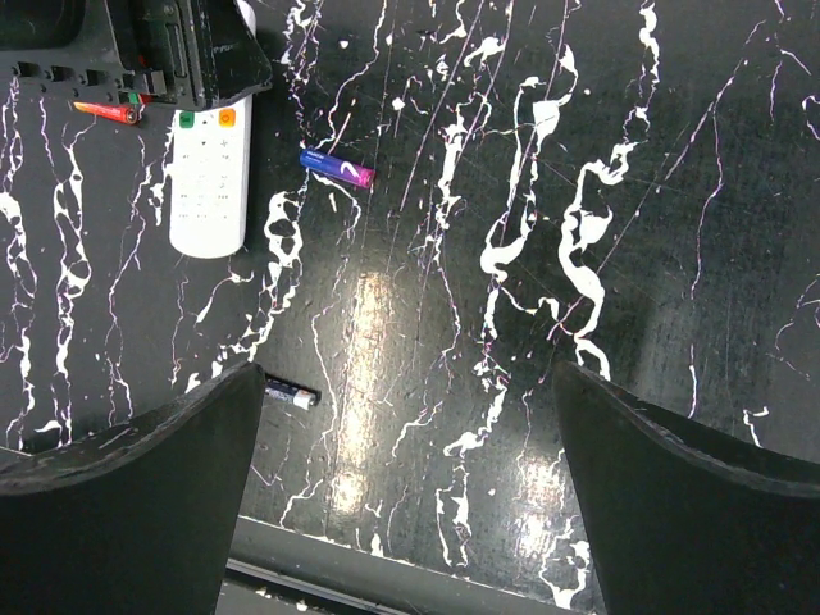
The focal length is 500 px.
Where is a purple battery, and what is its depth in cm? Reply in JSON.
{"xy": [311, 159], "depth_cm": 28.0}
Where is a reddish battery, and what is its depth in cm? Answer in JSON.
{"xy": [123, 115], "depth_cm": 31.3}
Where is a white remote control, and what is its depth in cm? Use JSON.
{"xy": [212, 140], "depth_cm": 28.1}
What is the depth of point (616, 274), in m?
0.251
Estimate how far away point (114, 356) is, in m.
0.333
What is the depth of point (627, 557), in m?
0.101
